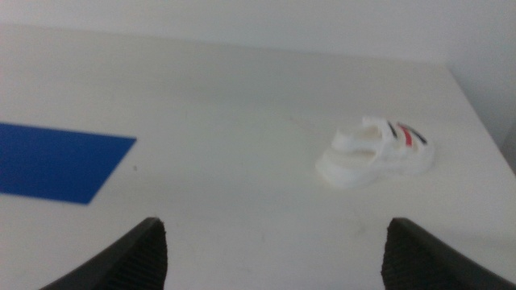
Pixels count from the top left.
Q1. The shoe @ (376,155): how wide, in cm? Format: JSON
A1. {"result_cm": 6.2}

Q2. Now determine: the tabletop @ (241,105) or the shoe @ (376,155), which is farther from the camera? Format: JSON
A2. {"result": "tabletop"}

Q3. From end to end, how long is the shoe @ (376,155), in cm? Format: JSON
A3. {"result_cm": 11.5}

